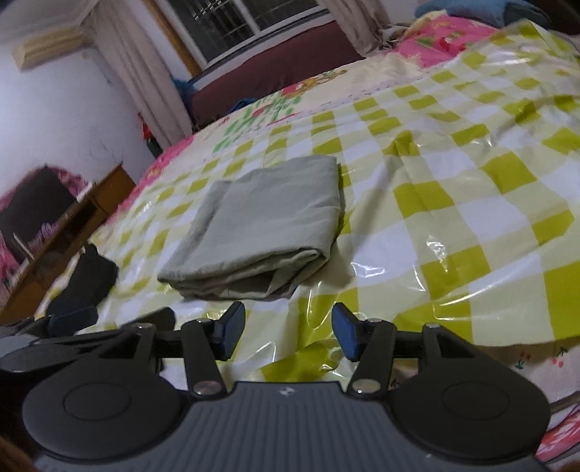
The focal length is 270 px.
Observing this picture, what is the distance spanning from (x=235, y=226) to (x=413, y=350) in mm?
273

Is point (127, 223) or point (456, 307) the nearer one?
point (456, 307)

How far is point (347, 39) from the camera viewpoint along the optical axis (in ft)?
5.144

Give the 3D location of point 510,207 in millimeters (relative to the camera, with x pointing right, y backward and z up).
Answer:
(200, -177, 32)

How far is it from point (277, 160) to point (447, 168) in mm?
320

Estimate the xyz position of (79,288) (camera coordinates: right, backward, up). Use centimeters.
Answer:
(-45.4, -45.9, -9.9)

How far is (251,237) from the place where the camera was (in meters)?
0.296

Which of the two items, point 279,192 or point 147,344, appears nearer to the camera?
point 147,344

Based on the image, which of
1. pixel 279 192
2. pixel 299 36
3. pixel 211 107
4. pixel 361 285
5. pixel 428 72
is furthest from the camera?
pixel 211 107

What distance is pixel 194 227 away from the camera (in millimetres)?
331

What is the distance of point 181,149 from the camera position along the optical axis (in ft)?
4.117

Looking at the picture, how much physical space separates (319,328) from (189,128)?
2470 mm

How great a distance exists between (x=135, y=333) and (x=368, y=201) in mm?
244

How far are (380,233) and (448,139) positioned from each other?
7.35 inches

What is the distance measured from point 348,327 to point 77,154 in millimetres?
2392

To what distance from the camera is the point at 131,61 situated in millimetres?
1750

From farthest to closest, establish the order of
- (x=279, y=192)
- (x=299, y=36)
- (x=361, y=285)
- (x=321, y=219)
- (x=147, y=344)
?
(x=299, y=36) → (x=279, y=192) → (x=321, y=219) → (x=361, y=285) → (x=147, y=344)

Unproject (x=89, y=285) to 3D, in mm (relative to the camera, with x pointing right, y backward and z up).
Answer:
(-417, -455, -88)

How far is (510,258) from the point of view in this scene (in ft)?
0.497

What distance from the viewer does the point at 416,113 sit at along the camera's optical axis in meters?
0.407

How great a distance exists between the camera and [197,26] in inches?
73.13

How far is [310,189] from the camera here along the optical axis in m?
0.323
